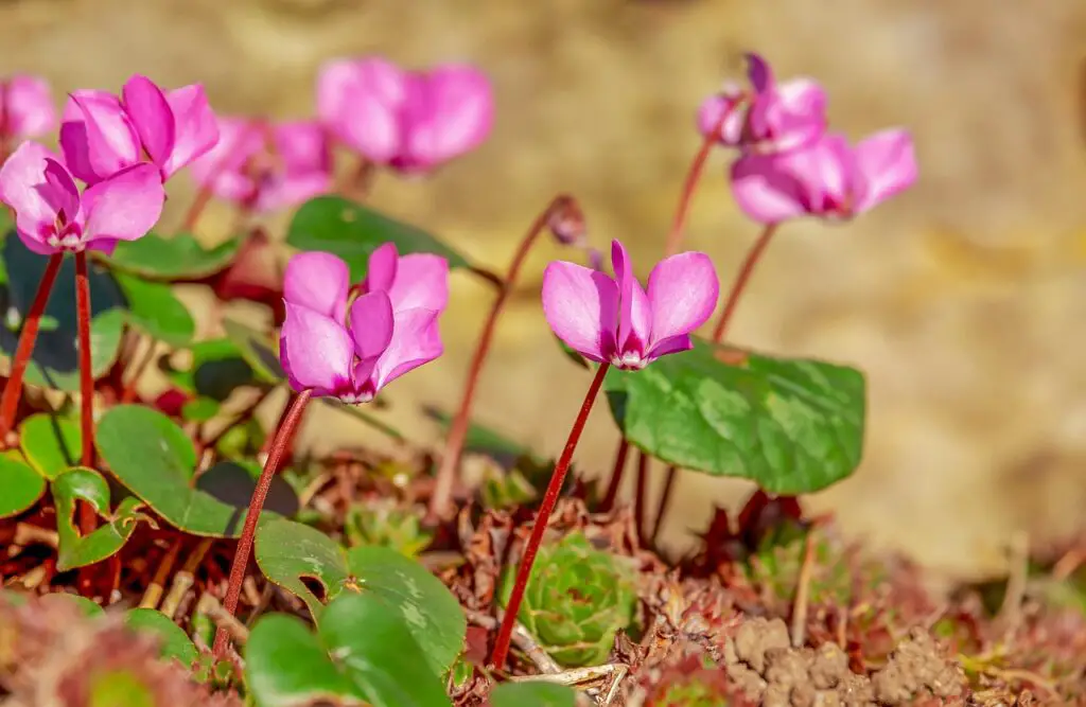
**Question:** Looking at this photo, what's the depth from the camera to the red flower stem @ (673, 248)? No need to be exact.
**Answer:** 27 cm

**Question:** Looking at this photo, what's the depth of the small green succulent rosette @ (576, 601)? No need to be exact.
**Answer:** 23 cm

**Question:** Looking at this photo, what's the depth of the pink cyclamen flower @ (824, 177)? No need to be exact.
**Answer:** 27 cm

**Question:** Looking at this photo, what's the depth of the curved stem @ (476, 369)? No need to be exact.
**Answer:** 27 cm

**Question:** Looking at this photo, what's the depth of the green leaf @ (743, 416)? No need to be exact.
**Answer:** 24 cm

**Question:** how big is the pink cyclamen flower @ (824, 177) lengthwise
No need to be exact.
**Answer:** 3 cm

